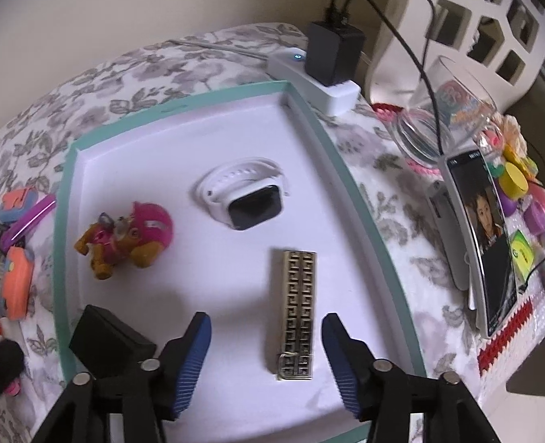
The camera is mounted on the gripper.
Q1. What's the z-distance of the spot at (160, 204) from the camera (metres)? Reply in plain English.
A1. About 0.186 metres from the camera.

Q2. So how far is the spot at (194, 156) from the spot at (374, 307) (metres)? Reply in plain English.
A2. Close to 0.191 metres.

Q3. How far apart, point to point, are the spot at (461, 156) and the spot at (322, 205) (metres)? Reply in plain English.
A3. Straight line: 0.131 metres.

